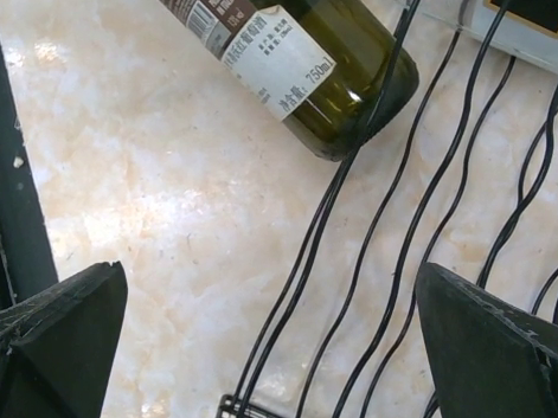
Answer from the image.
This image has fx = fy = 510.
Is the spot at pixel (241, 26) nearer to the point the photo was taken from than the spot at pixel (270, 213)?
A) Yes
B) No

A)

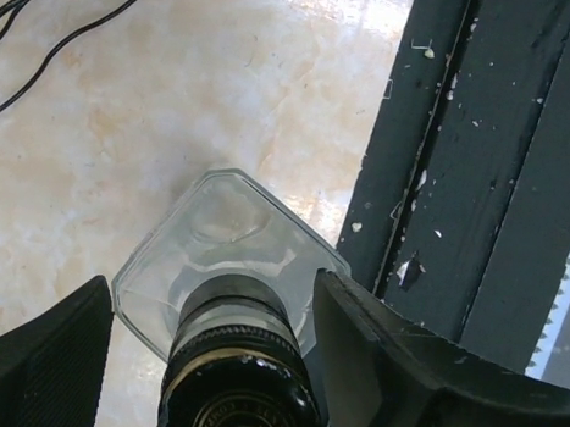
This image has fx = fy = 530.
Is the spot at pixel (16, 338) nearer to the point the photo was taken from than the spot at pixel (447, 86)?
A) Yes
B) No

A)

